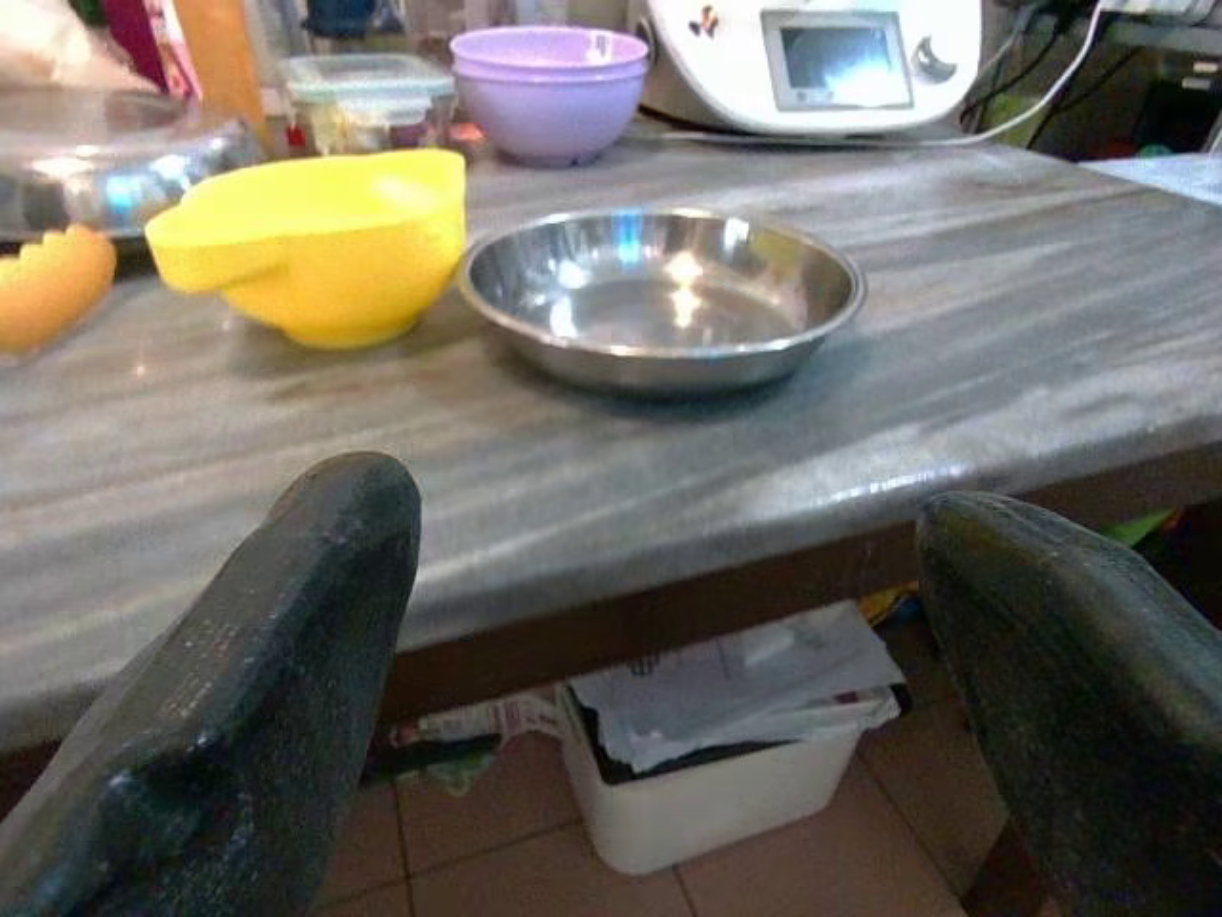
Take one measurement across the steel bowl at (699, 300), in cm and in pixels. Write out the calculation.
Real span ≈ 14.7 cm
Endpoints: (466, 300), (862, 300)
Span in pixels = 862 − 466 = 396 px
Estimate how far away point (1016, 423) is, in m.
0.279
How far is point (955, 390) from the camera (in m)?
0.298
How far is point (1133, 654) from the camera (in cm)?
6.3
